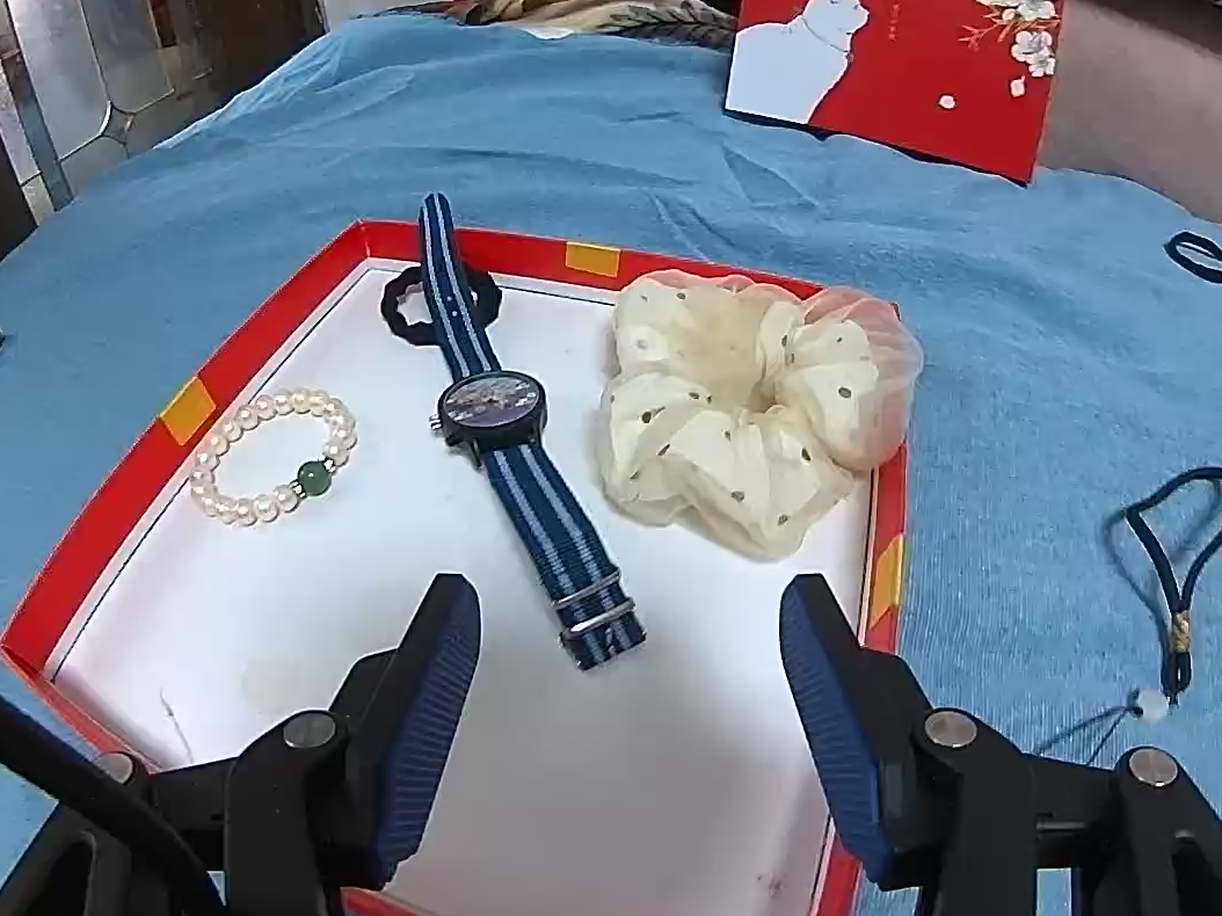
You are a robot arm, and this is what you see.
In the picture, would the red-rimmed box at (151, 595) be moved right or left to get to the cream dotted scrunchie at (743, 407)?
[A] left
[B] right
[B]

With the blue striped watch as the goal, is the required motion of the cream dotted scrunchie to the left or to the right in the image?
[A] right
[B] left
[B]

Is the cream dotted scrunchie narrow enough for the robot's fingers, which open to 200 millimeters?
[A] Yes
[B] No
[A]

From what you can see on screen, is the red-rimmed box at (151, 595) up or down from the cream dotted scrunchie?
[A] down
[B] up
[A]

